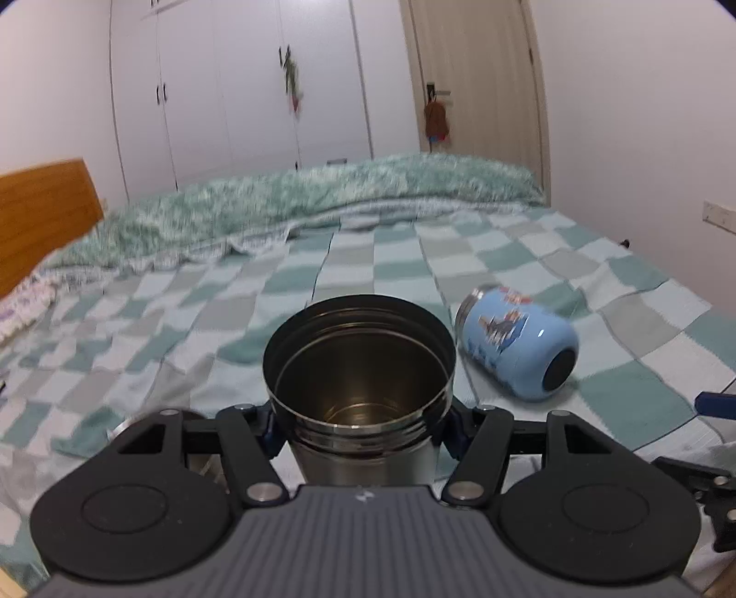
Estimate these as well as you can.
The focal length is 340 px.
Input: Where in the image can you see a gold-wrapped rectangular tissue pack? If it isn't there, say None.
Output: None
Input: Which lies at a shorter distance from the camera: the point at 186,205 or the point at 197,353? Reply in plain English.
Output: Between the point at 186,205 and the point at 197,353, the lens is nearest to the point at 197,353.
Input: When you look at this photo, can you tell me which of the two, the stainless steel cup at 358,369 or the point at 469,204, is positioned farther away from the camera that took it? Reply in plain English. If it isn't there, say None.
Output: Ranking the stainless steel cup at 358,369 and the point at 469,204 by depth, the farther comes out as the point at 469,204.
